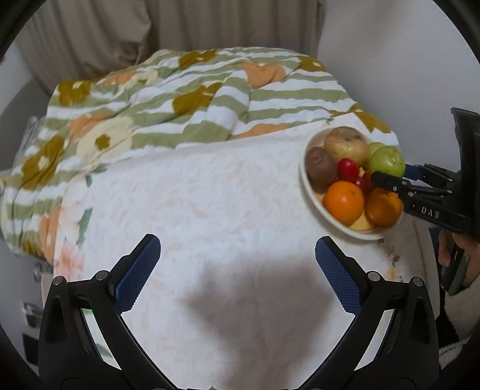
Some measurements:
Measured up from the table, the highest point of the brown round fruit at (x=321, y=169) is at 6.2 cm.
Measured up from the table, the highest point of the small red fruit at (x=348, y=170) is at 6.4 cm.
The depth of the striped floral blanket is 61.9 cm.
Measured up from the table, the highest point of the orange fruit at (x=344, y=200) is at 5.2 cm.
